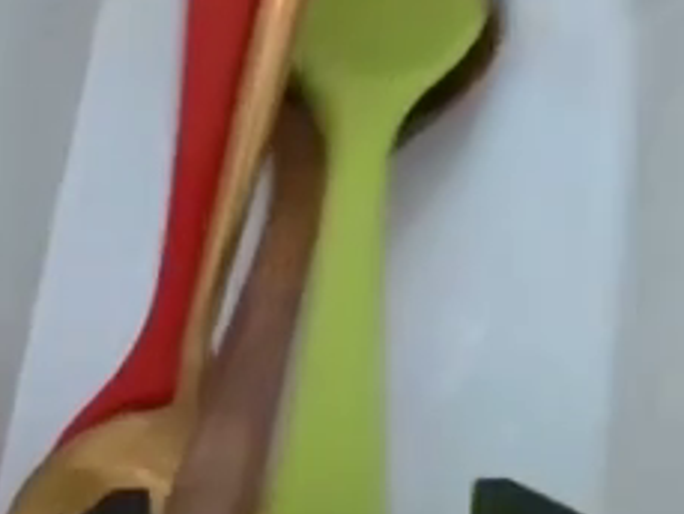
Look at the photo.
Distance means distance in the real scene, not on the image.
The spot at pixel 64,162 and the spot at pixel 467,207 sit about 87 millimeters from each other.
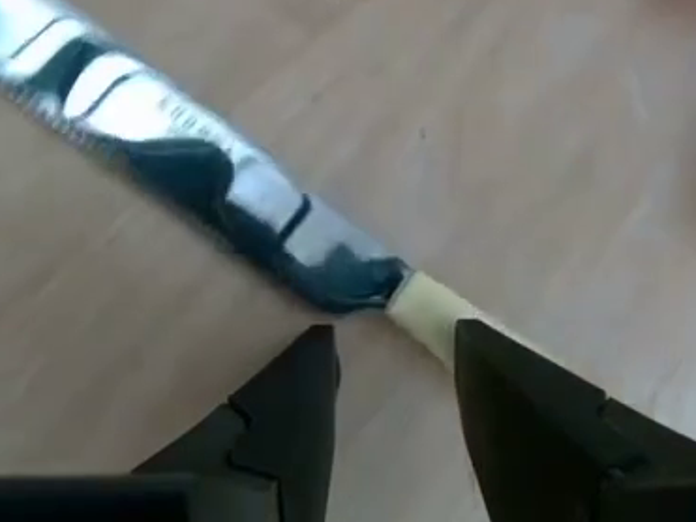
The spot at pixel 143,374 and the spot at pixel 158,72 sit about 39 millimeters from each other.
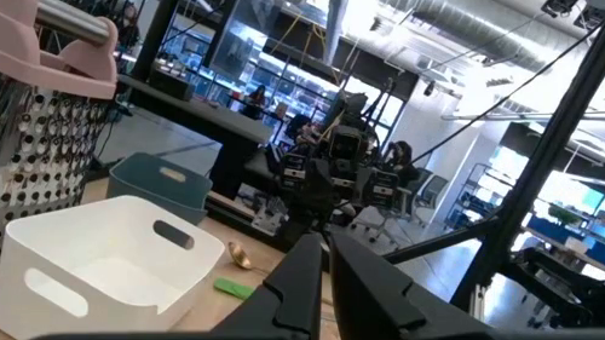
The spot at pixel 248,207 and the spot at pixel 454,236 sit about 447 millimeters from each other.
